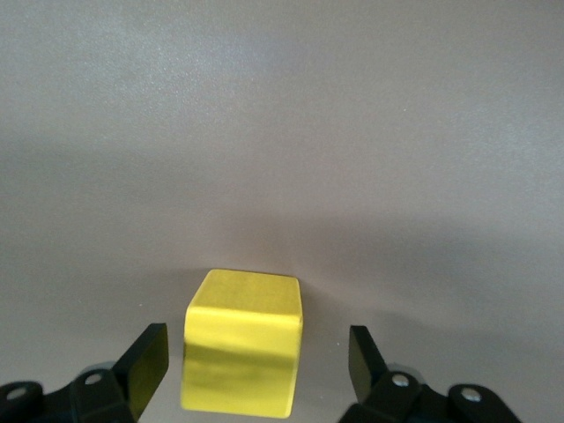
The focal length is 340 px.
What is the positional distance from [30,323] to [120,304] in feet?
0.181

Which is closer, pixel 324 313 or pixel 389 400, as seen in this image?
pixel 389 400

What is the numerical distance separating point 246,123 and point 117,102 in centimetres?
6.7

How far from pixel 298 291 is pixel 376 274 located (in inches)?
1.84

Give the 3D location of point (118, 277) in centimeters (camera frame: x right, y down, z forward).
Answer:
(-9.2, 3.6, 18.9)

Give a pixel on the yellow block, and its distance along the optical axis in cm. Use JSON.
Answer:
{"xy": [242, 352], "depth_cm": 14.1}

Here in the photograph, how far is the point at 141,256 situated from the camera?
187 millimetres

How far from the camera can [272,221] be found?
0.598ft

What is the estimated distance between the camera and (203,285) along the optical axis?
16.6cm

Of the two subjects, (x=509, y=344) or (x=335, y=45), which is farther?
(x=509, y=344)

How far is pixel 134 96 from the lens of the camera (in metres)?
0.172

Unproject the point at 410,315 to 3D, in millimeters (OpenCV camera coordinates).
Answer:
(70, 58, 190)

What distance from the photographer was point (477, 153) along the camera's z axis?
17.4 cm

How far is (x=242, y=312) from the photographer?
0.466ft

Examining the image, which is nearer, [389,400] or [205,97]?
[389,400]

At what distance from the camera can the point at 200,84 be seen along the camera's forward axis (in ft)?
0.560

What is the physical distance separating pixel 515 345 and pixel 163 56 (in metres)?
0.246

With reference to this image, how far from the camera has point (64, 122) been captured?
175mm
